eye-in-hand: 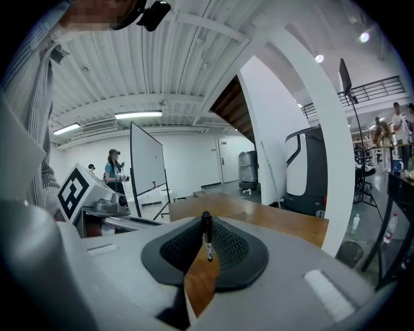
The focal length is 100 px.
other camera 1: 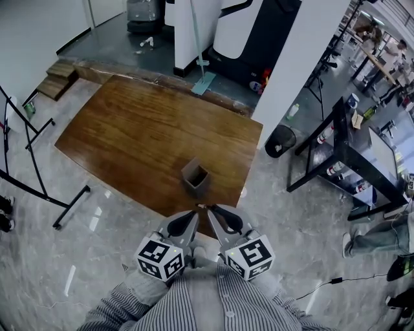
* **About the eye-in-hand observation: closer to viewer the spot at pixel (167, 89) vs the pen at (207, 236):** The pen at (207, 236).
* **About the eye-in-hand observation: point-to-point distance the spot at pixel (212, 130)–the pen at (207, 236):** 4.17m.
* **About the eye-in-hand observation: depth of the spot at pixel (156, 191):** 3.00m.
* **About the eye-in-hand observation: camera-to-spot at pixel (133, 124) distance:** 0.96m.
